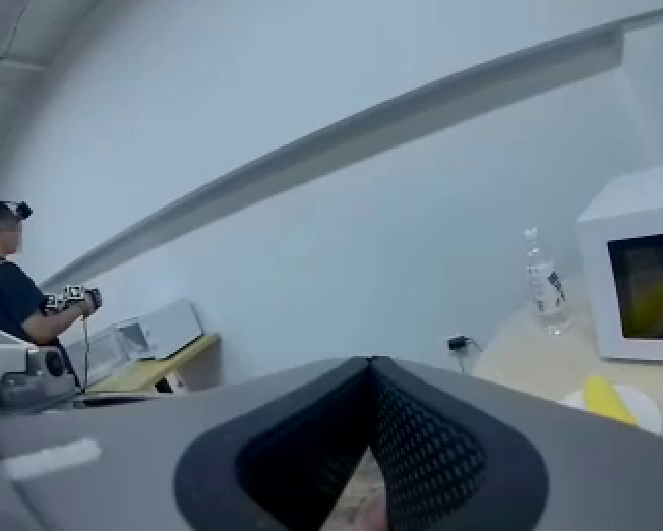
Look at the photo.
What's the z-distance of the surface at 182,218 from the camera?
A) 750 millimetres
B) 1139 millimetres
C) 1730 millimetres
C)

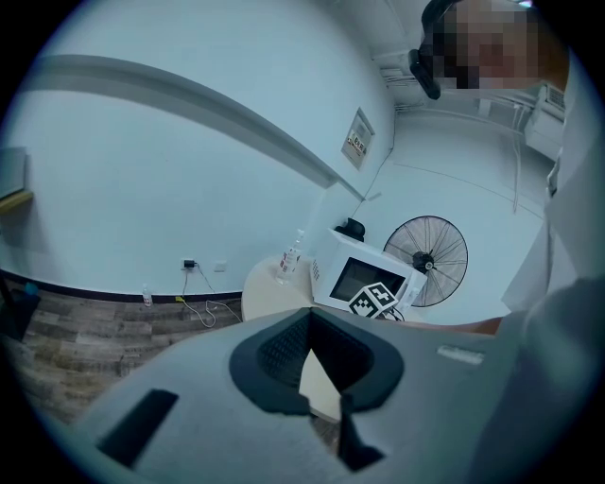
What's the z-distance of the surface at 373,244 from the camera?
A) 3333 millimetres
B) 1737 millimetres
B)

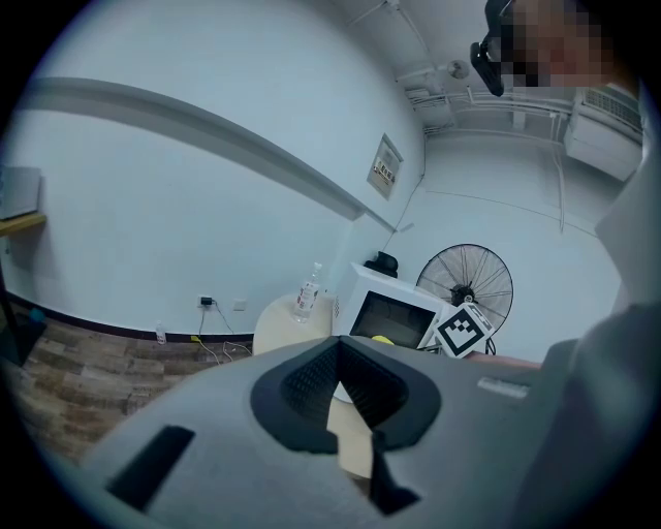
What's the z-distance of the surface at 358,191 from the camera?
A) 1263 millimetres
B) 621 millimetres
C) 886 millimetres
A)

